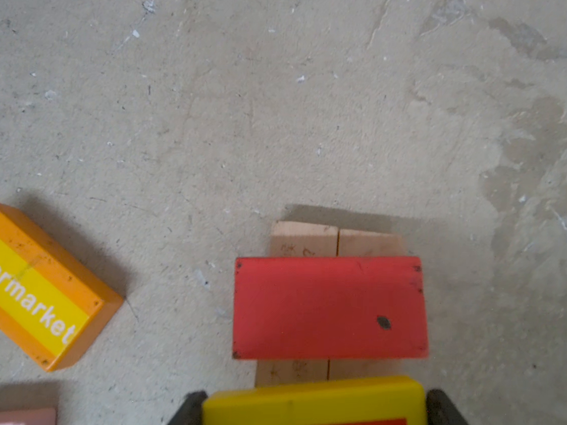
If the wrist rolled 180 degrees so the camera is upside down, would the red block seen at 314,306 show up to the right or left of the orange Supermarket block seen at 4,264? left
Panning which way, right or left, would carry the orange Supermarket block seen at 4,264 out of view before it ever reaches the centre? right
